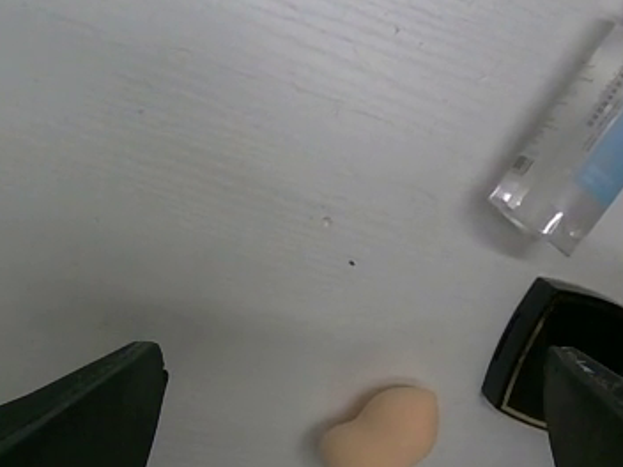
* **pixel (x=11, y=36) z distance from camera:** 24.9 cm
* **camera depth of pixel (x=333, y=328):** 29.7 cm
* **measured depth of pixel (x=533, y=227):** 26.1 cm
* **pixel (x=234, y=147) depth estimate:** 27.1 cm
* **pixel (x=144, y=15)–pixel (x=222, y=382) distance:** 14.7 cm
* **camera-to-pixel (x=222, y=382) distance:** 29.5 cm
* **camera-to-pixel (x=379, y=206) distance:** 28.6 cm
